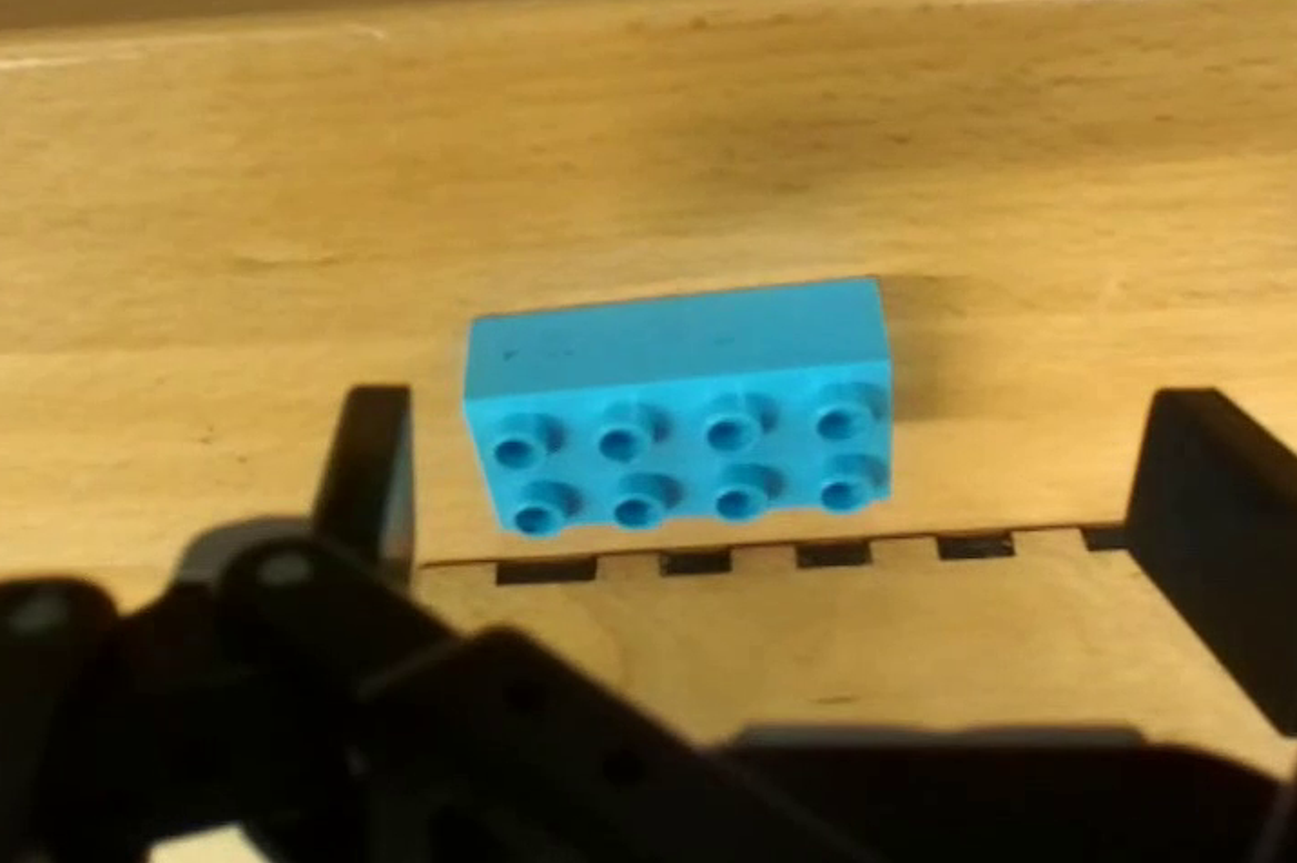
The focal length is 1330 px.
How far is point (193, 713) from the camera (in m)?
0.11
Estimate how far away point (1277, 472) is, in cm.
13.4
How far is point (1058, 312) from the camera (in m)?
0.21
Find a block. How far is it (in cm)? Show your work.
Pixel: (672, 408)
Opposite edges: (470, 432), (891, 391)
Apparent size = √((891 − 470)² + (432 − 391)²) = 423 px
Physical size ≈ 6.3 cm
Distance from the camera = focal length × physical size ÷ apparent size = 1330 × 6.3 ÷ 423 = 19.8 cm
